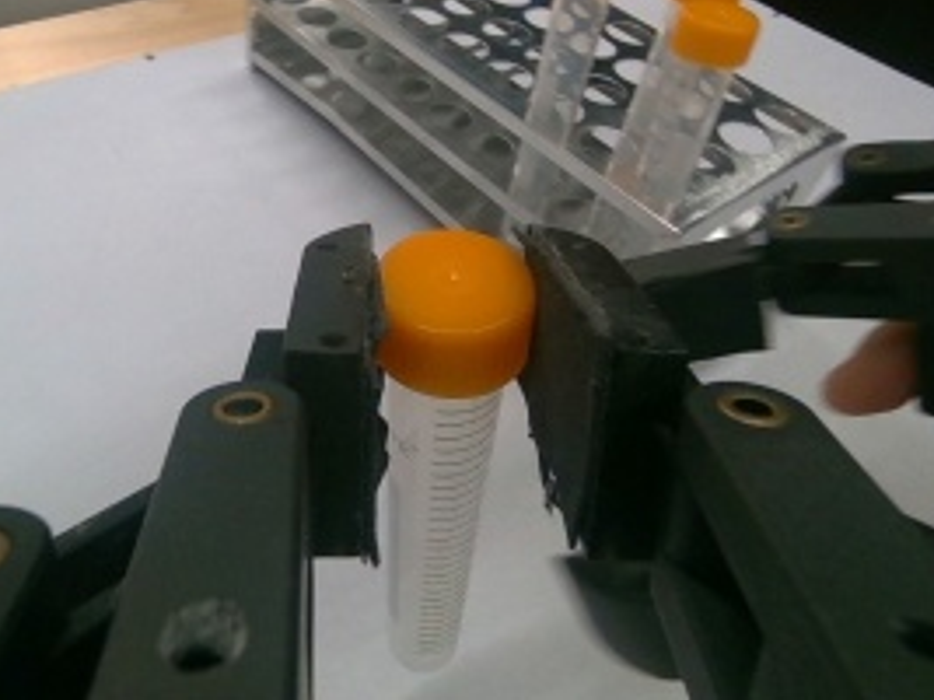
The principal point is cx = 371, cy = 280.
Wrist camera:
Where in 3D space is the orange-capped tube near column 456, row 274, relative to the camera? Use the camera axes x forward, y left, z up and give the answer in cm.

(9.7, -1.1, 0.1)

